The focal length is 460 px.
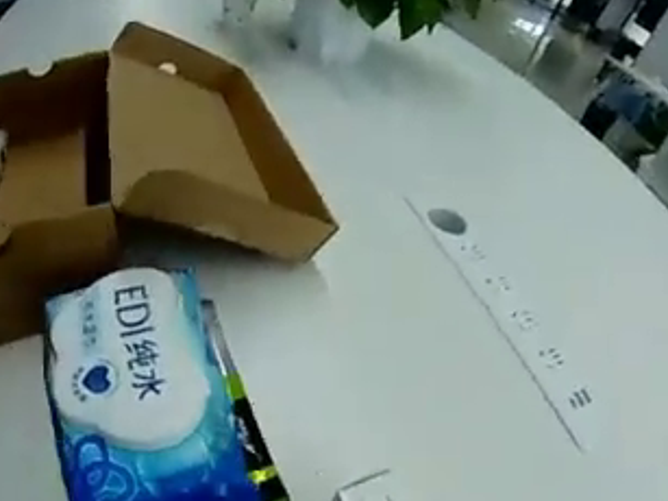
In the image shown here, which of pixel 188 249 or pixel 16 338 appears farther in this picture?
pixel 188 249

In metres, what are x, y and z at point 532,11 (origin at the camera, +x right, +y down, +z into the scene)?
(2.487, -3.440, 5.278)

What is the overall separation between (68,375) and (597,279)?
19.80 inches

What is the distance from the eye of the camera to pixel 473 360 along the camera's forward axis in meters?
0.329

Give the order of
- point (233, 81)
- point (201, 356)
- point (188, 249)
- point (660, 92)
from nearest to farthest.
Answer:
point (201, 356), point (188, 249), point (233, 81), point (660, 92)

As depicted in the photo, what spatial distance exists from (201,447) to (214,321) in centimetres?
13.1

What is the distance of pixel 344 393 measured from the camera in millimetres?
285

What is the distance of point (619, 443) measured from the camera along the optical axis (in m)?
0.300

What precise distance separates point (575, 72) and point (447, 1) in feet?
16.742

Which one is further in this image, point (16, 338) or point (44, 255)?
point (16, 338)

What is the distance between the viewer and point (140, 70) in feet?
1.378

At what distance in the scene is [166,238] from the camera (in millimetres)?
354

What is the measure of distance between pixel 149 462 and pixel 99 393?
39 mm

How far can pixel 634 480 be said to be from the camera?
27.6 cm

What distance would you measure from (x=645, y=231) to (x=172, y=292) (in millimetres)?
676

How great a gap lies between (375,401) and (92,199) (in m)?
0.296

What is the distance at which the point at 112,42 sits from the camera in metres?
0.679

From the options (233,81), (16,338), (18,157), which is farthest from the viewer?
(233,81)

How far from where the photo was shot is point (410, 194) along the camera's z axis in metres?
0.472

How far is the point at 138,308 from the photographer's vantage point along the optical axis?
22.2cm

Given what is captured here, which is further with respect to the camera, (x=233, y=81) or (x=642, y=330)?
(x=233, y=81)

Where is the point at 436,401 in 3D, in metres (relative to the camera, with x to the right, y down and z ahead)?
(0.070, 0.102, 0.295)

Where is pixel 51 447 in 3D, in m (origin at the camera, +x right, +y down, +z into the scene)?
(-0.171, 0.102, 0.215)
